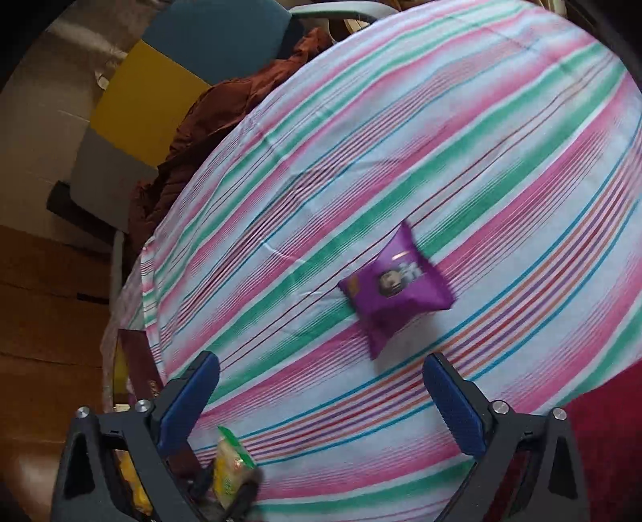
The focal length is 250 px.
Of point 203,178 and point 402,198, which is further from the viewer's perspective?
point 203,178

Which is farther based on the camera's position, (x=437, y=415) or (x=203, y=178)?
(x=203, y=178)

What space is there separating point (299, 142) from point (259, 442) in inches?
11.58

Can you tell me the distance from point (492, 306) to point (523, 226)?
5.6 centimetres

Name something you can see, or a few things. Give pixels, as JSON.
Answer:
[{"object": "small purple foil snack pouch", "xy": [395, 287]}]

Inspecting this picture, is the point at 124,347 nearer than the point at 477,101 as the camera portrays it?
No

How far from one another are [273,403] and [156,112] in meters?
0.940

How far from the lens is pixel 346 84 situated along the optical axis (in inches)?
8.43

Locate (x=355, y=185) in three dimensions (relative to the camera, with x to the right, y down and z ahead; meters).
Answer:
(0.028, -0.076, 0.184)

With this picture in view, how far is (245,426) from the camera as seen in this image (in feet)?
0.636

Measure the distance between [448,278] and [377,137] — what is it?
13.2 cm

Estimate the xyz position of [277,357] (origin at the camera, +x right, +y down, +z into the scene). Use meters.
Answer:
(-0.034, 0.061, 0.191)

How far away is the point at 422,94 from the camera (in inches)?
6.42

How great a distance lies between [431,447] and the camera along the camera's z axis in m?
0.115

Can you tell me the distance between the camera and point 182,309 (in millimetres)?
283

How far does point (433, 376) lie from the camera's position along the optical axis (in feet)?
0.316

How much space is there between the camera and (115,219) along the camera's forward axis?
809mm

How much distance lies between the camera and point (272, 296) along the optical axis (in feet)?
0.679
